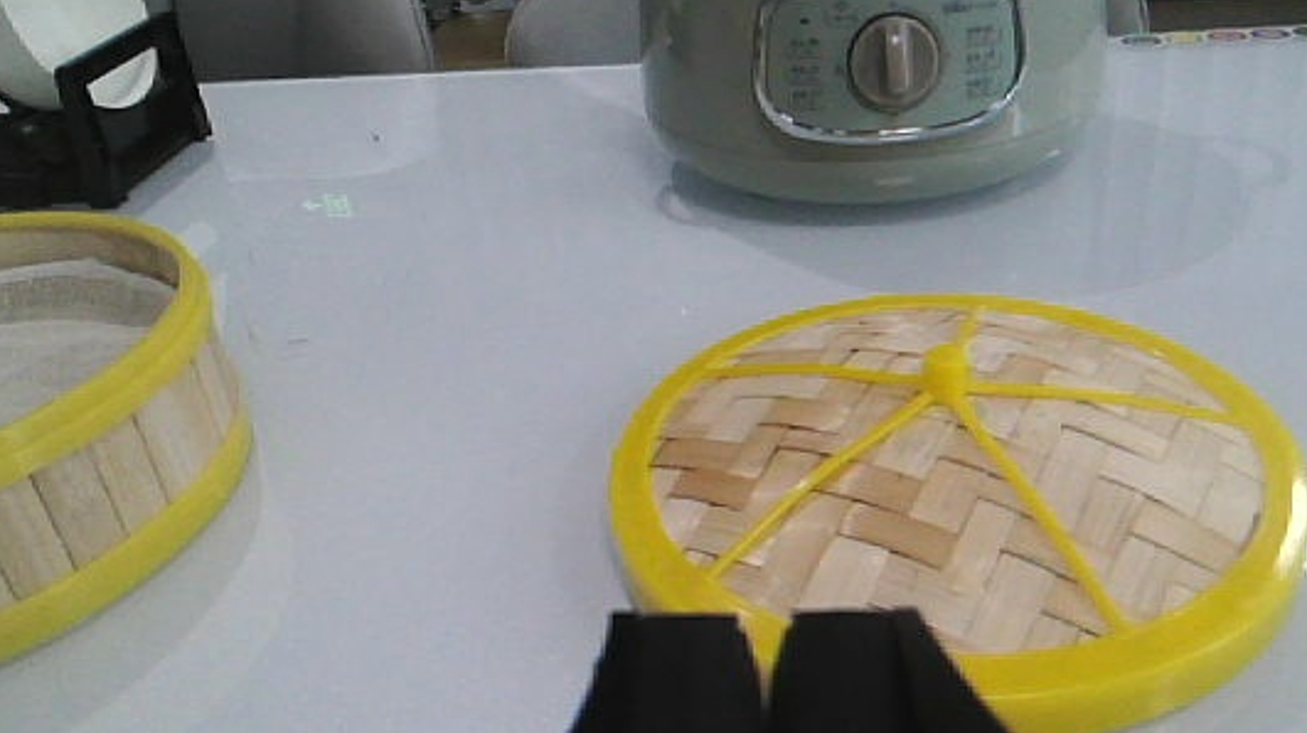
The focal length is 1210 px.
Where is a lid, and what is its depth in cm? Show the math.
Pixel: (1037, 475)
Endpoints: (640, 410), (1294, 593)
Size in pixels = √((1294 − 640)² + (593 − 410)²) = 679 px
Physical size ≈ 21.2 cm
Distance = focal length × physical size ÷ size in pixels = 1210 × 21.2 ÷ 679 = 37.8 cm
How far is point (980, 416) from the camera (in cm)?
37.1
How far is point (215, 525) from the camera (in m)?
0.417
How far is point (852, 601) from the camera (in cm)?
32.5
